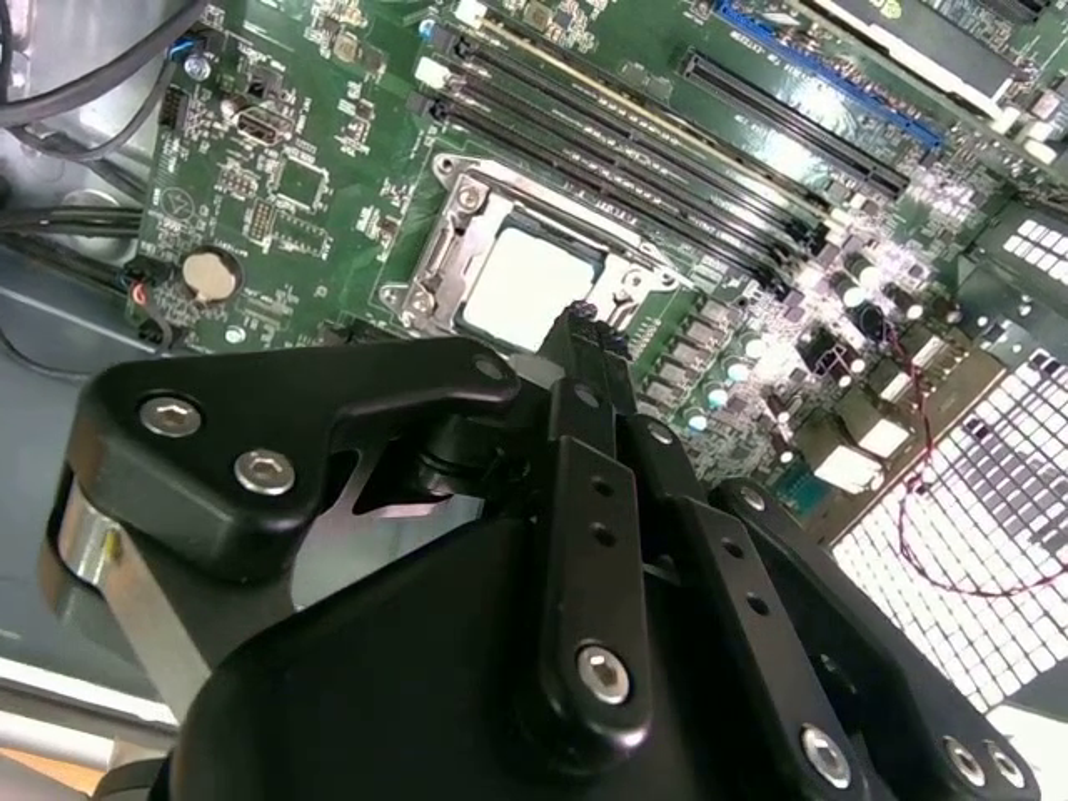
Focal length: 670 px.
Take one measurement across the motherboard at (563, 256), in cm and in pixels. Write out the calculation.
Actual size ≈ 32.0 cm
Edge pixels: (144, 256), (973, 256)
Size in pixels = 973 - 144 = 829 px
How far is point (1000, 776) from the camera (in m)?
0.07
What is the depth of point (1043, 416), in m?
0.30
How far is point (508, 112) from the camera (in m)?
0.22
